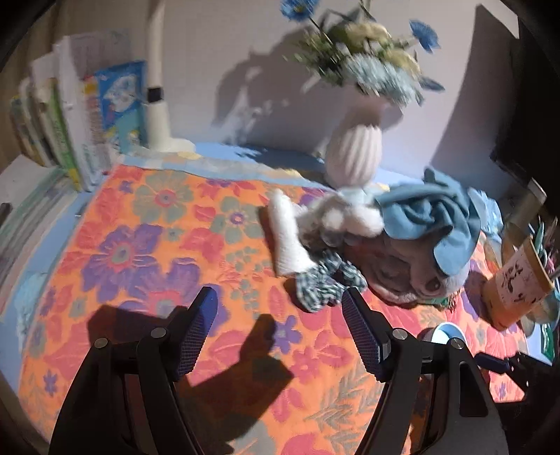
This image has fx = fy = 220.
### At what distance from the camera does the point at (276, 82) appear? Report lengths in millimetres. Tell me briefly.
Roughly 324 mm from the viewpoint.

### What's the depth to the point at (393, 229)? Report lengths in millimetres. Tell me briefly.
157 mm.

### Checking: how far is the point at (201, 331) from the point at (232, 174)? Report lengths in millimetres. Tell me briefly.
Around 270 mm.

